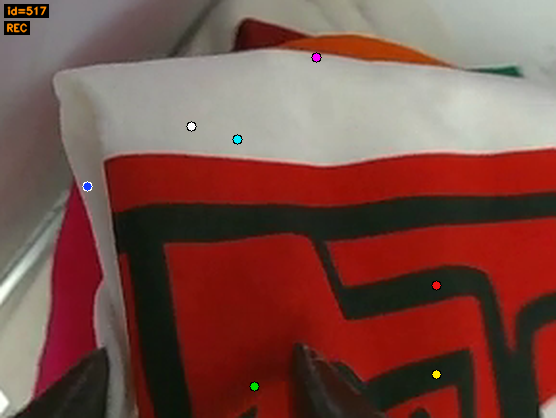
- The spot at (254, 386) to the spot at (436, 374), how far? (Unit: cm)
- 4.5 centimetres
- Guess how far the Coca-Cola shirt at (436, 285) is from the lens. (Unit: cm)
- 17.7 centimetres
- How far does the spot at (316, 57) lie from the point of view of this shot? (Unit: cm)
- 17.6 centimetres
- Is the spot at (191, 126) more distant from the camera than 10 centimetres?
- Yes
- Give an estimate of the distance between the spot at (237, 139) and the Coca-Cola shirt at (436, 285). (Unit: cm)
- 5.7 centimetres
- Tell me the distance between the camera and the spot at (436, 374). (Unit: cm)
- 17.4 centimetres
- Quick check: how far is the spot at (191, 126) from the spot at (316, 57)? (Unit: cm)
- 3.8 centimetres
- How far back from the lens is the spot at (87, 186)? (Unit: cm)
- 14.5 centimetres
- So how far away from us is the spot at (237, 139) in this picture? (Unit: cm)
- 16.0 centimetres
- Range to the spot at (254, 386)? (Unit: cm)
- 15.3 centimetres
